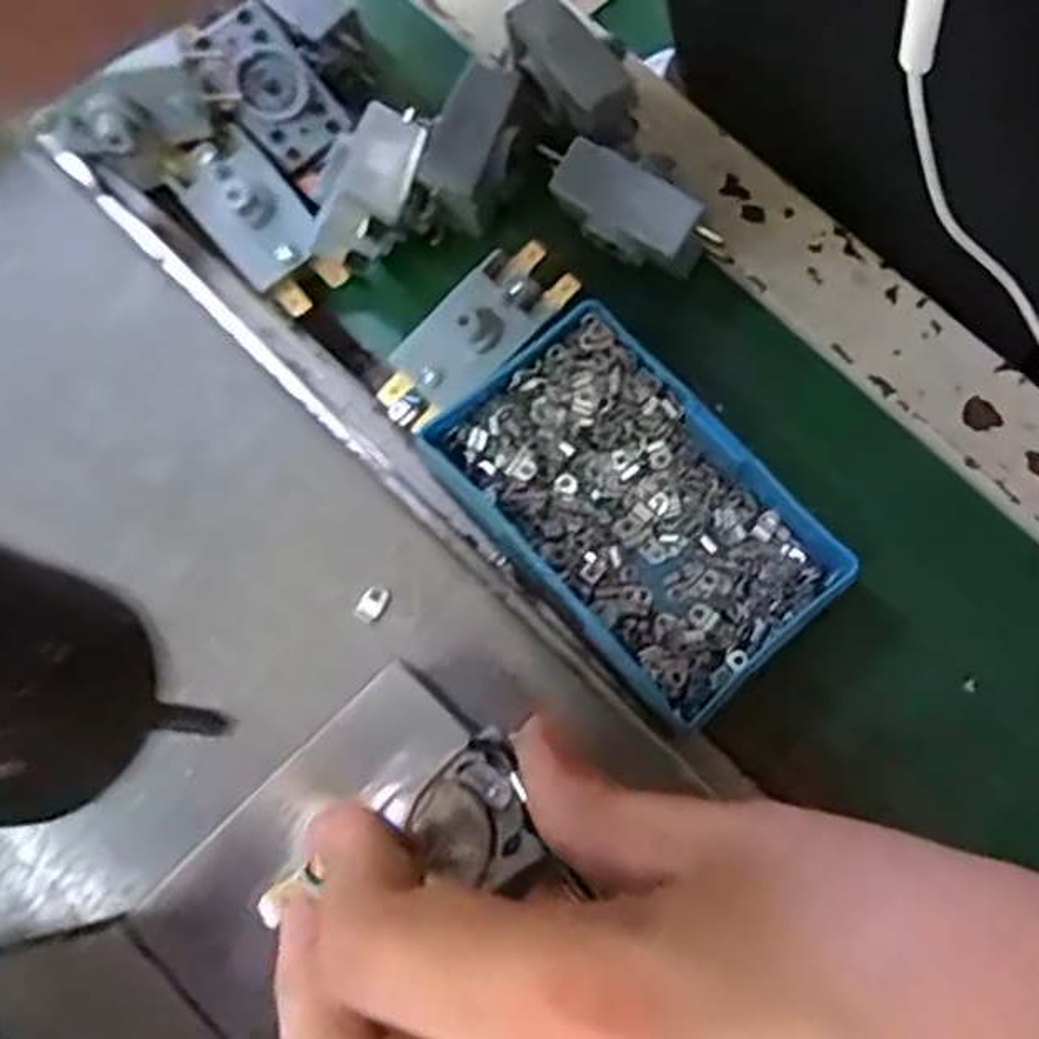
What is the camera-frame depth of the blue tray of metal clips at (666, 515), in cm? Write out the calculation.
Edge pixels: (496, 372), (771, 659)
Physical size parallel to the image plane ≈ 11.8 cm
Apparent size = √((771 - 496)² + (659 - 372)²) = 397 px
Focal length ≈ 970 px
Depth = focal length × physical size / apparent size = 970 × 11.8 / 397 = 28.8 cm
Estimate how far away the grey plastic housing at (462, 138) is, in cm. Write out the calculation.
Edge pixels: (502, 68), (455, 228)
Physical size parallel to the image plane ≈ 5.4 cm
Apparent size = √((502 - 455)² + (228 - 68)²) = 167 px
Depth = focal length × physical size / apparent size = 970 × 5.4 / 167 = 31.4 cm
